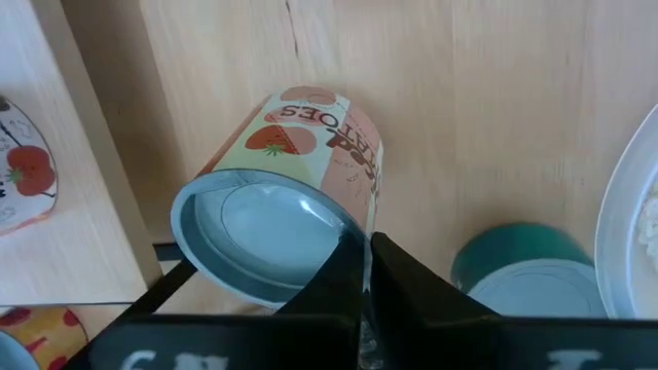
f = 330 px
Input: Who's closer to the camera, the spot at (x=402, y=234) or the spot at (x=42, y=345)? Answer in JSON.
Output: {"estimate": "spot at (x=402, y=234)"}
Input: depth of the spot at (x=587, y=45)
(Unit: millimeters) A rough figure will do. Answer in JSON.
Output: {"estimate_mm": 125}
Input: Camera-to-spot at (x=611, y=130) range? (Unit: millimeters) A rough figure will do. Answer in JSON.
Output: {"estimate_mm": 131}
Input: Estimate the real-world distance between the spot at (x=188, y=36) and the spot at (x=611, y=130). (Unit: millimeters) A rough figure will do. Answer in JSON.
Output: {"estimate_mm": 189}
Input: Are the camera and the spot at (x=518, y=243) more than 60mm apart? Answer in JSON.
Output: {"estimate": true}
